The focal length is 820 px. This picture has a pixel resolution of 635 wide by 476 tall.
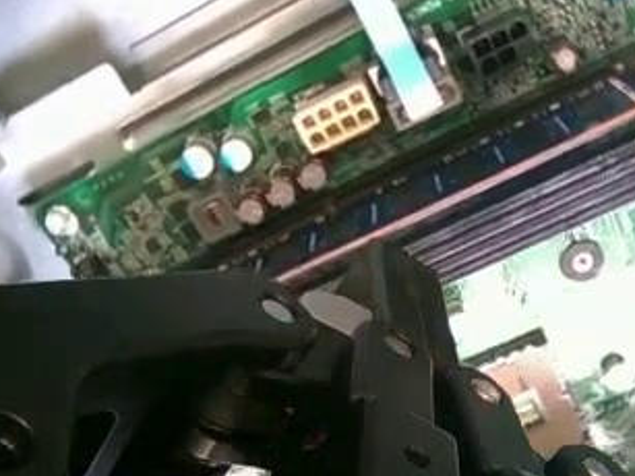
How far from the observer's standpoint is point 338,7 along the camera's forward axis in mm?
203

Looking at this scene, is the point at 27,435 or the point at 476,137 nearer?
the point at 27,435

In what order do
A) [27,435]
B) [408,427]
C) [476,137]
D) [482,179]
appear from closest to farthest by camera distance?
[27,435]
[408,427]
[482,179]
[476,137]

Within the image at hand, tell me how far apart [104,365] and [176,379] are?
1.5 cm

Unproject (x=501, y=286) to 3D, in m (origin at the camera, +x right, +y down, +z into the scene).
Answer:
(0.050, 0.013, 0.220)

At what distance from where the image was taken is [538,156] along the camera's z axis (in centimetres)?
17.0

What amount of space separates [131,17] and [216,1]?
2.2cm

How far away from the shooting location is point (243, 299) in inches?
4.42

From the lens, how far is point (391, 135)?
0.202m

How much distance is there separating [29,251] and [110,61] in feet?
0.193

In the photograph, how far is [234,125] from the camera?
0.205m

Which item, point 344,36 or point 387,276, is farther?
point 344,36

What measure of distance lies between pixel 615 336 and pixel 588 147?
0.058 metres

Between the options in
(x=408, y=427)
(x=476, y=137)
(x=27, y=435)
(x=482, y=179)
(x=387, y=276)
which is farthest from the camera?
(x=476, y=137)

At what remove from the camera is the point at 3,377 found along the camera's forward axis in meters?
0.076

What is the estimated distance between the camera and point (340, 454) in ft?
0.303

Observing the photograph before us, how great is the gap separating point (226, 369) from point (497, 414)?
0.040 m

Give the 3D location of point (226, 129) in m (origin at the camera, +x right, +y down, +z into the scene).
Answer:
(-0.022, -0.026, 0.205)

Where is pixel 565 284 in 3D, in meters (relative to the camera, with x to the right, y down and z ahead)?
(0.068, 0.013, 0.219)

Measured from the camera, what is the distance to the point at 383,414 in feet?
0.309

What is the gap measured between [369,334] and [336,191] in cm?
8.9

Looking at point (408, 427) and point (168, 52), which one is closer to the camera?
point (408, 427)

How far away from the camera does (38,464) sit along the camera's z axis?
0.069 metres
